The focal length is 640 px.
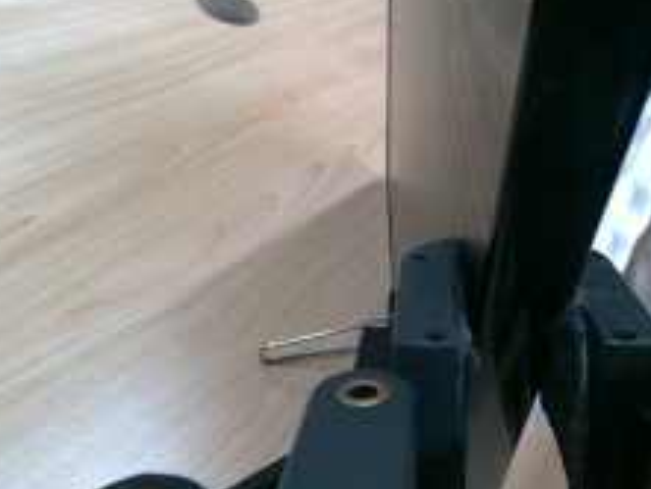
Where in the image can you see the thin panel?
(461, 95)

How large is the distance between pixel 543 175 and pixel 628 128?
0.011m

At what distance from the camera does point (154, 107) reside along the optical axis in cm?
43.5

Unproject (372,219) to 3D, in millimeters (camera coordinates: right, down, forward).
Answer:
(32, -16, 419)

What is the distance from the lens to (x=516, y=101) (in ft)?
0.218

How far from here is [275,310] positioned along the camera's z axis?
352 millimetres

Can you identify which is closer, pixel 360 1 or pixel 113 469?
pixel 113 469

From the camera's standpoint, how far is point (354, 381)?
76 mm

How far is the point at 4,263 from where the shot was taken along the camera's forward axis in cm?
33.1

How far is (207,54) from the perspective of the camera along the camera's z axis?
48.8 cm

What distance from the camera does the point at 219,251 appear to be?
369mm

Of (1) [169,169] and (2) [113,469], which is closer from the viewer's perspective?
(2) [113,469]

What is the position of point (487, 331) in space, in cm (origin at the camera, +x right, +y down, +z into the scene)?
(2.3, 1.2, 8.7)

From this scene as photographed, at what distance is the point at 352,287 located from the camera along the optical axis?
0.376 metres

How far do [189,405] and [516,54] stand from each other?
27.0cm

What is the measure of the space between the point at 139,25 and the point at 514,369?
46.3cm

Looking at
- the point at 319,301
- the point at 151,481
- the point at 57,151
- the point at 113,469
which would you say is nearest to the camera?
the point at 151,481
